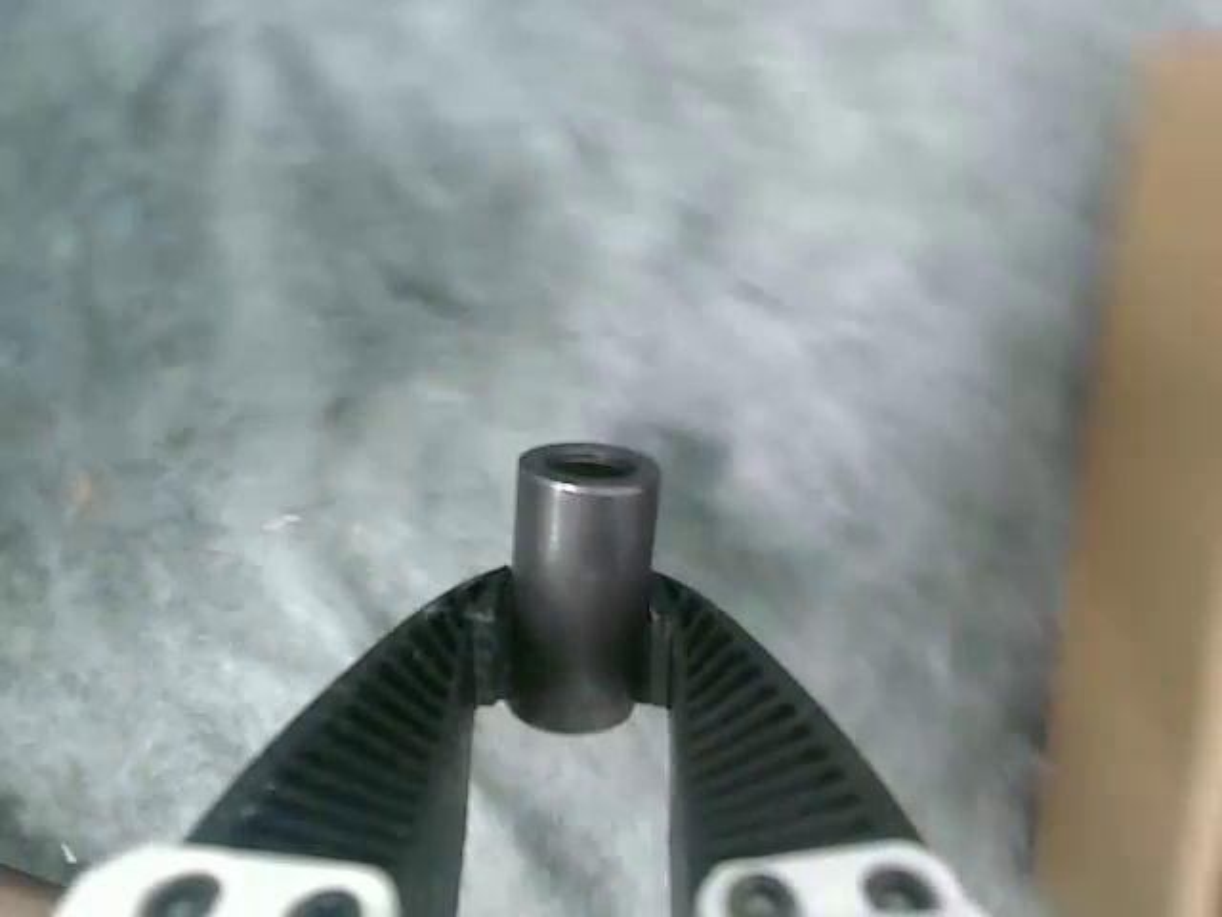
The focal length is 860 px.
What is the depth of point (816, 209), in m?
0.15
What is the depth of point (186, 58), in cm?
13.9
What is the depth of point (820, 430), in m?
0.16
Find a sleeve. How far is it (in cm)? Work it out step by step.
Pixel: (587, 545)
Endpoints: (565, 733), (591, 444)
Span in the image = sqrt((591 - 565)^2 + (733 - 444)^2) = 290 px
Physical span ≈ 4.0 cm
Distance = focal length * physical span / span in the image = 860 * 4.0 / 290 = 11.9 cm
